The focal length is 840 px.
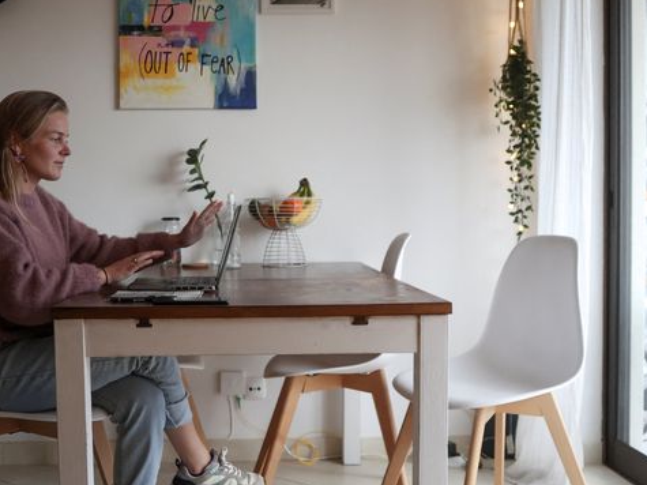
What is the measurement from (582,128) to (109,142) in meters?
1.66

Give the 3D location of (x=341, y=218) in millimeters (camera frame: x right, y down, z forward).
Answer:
(64, -89, 3174)

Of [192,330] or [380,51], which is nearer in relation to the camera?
[192,330]

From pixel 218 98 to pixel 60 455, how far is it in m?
1.67

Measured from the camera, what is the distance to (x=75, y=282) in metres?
1.90

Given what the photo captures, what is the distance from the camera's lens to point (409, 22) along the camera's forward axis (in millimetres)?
3176

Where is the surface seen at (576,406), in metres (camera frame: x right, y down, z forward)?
(0.82, 0.53, 2.82)

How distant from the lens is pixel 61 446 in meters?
1.74

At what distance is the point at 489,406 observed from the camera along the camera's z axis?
217cm

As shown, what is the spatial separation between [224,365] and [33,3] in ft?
4.98

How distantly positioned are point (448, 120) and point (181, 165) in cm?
101

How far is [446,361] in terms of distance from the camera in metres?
1.79

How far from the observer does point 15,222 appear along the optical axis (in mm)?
1921

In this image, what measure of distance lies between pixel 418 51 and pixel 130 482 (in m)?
1.95

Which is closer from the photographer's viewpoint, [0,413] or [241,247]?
[0,413]

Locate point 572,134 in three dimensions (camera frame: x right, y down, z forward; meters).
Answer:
(0.83, -0.36, 2.88)

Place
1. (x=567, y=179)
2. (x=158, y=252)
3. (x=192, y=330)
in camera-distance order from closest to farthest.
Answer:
(x=192, y=330) < (x=158, y=252) < (x=567, y=179)

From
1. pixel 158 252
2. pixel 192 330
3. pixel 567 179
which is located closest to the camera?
pixel 192 330

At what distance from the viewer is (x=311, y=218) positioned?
3035 millimetres

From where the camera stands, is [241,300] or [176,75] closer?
[241,300]

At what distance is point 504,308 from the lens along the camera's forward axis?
260 centimetres

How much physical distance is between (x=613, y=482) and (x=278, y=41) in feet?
6.38

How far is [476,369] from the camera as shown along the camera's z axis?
2.52 m
